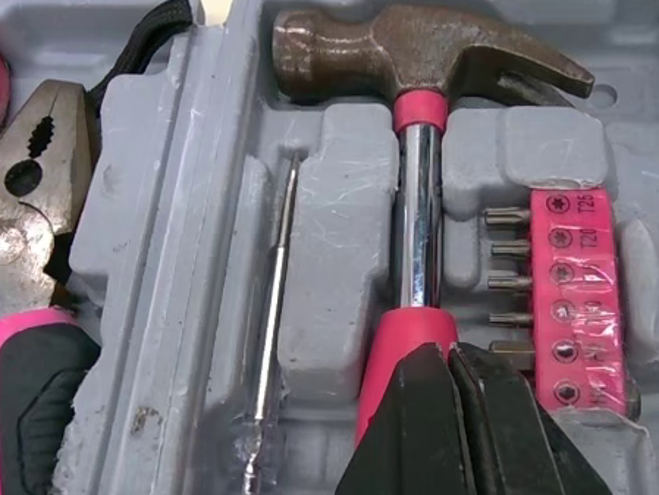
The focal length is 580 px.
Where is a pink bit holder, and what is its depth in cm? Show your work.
Location: (570, 306)
Edge pixels: (531, 302), (619, 298)
Size in the image = √((619 - 531)² + (302 - 298)²) = 88 px
True size ≈ 1.7 cm
Depth = focal length · true size / size in the image = 580 · 1.7 / 88 = 11.2 cm
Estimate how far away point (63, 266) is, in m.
0.121
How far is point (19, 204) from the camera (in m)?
0.123
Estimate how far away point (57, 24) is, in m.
0.149
